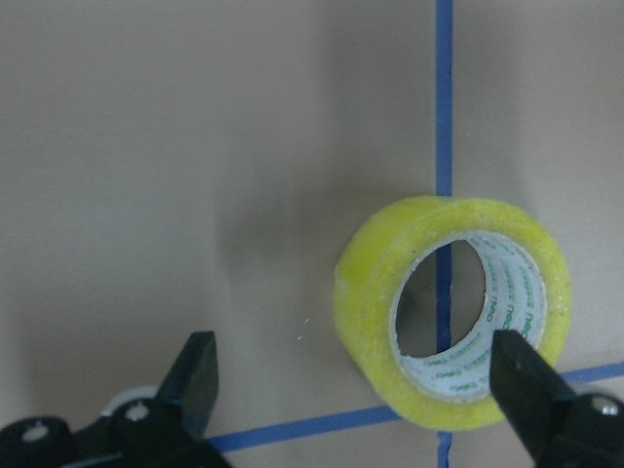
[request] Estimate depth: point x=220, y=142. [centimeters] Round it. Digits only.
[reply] 22
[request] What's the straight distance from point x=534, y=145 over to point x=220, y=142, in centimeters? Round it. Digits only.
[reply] 18
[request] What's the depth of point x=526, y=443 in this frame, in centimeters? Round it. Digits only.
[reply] 12
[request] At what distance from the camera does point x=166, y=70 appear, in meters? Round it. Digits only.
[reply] 0.21
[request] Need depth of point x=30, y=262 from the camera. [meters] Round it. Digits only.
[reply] 0.20
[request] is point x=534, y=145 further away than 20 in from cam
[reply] No.
